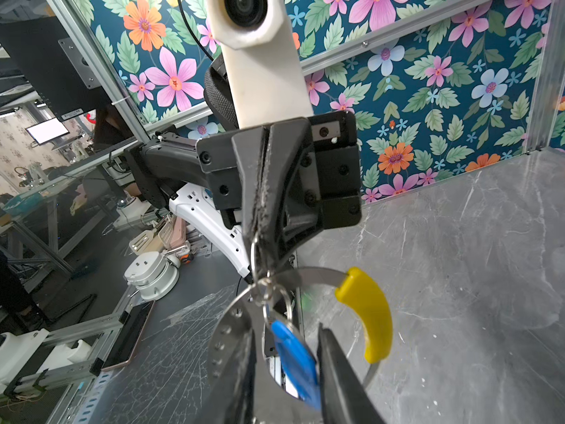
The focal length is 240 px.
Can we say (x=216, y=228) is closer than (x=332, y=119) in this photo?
No

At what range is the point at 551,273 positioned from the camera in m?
0.401

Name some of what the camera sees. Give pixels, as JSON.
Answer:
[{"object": "keyring", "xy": [315, 275]}, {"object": "blue tag", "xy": [293, 352]}]

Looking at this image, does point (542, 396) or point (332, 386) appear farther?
point (542, 396)

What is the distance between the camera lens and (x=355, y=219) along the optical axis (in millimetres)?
162

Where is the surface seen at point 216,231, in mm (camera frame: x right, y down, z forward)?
(-121, 34, 448)

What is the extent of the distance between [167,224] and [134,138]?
298 mm

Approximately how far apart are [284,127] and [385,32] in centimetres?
56.8

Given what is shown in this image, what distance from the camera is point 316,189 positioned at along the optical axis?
148mm

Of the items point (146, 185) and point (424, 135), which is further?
point (424, 135)

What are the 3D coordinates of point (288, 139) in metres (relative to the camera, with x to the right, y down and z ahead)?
(0.004, -0.036, 0.124)

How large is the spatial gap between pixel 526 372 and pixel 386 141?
53.7cm

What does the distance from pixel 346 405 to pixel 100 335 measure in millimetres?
858

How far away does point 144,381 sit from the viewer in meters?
0.519

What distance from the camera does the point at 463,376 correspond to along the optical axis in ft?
1.139

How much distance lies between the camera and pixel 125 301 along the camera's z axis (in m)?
0.741

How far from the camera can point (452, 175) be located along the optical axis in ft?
2.420

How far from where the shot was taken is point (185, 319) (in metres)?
0.610
